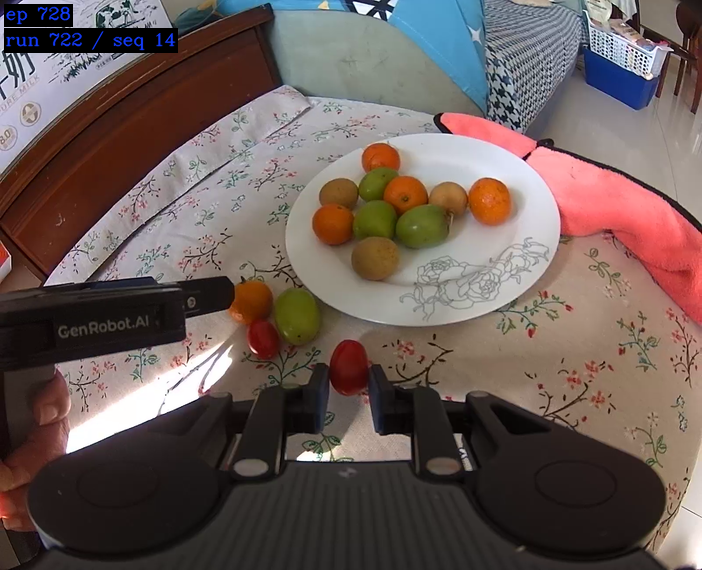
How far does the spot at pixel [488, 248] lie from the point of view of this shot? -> 20.2 cm
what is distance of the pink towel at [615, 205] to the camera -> 16.6 cm
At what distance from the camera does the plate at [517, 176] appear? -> 22.3 cm
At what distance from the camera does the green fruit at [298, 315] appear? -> 18.7 cm
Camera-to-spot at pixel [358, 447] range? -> 15.9 cm
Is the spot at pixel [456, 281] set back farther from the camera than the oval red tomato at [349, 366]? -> Yep
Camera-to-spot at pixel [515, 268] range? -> 17.8 cm
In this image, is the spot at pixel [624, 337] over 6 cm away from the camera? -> Yep
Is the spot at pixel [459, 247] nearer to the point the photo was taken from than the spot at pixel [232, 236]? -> Yep
